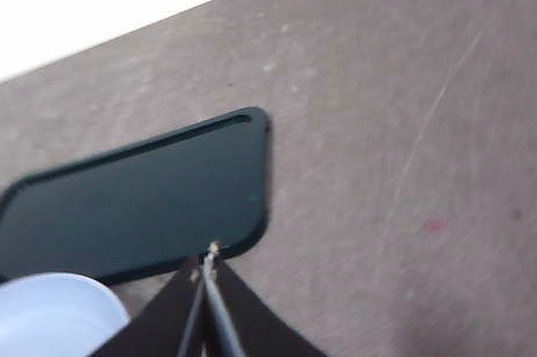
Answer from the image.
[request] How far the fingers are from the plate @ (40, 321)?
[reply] That's about 9.5 in.
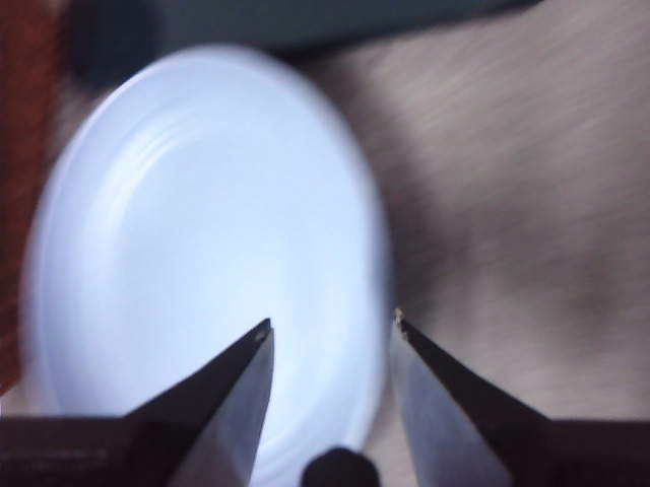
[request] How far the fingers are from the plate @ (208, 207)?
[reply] That's about 4.5 in.
